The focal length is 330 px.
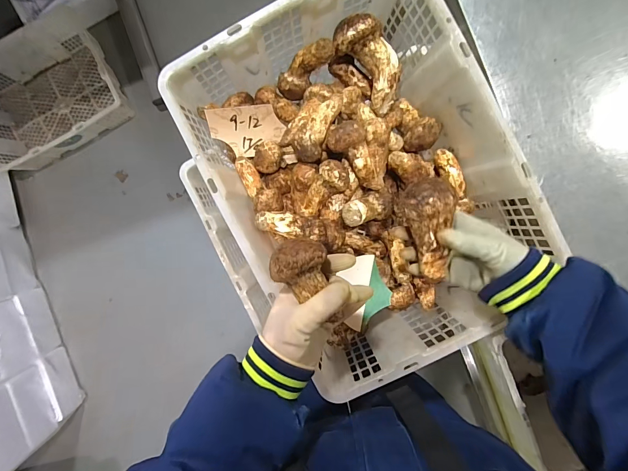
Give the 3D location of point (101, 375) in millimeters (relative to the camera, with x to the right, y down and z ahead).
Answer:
(-814, 530, 1224)

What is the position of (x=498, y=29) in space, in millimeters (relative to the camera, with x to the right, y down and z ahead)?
(235, -267, 440)

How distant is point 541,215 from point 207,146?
43.5 centimetres

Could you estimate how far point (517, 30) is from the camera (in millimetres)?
440

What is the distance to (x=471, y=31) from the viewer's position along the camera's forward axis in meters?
0.444

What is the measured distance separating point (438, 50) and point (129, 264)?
47.38 inches

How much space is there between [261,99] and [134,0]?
3.146 feet

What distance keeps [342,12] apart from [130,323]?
4.111 ft

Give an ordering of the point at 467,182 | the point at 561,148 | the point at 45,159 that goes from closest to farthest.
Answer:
the point at 561,148
the point at 467,182
the point at 45,159

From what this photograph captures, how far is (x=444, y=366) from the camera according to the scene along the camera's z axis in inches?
50.49

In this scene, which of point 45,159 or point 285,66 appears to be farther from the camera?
point 45,159

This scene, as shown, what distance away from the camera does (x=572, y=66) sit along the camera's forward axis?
44.1 cm

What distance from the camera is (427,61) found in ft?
1.490

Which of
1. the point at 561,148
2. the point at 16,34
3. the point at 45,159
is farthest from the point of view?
the point at 45,159

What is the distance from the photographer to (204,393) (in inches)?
11.70

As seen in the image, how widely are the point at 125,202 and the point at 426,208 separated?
115.9 centimetres

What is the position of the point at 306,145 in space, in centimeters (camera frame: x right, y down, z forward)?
(-1.3, -12.6, 45.8)

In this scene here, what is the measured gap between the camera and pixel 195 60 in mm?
401

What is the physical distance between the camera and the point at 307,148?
0.460 metres

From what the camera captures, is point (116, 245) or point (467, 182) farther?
point (116, 245)

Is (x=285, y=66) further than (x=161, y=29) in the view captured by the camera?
No

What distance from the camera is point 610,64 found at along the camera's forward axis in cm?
44.1

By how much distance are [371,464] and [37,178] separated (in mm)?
1423
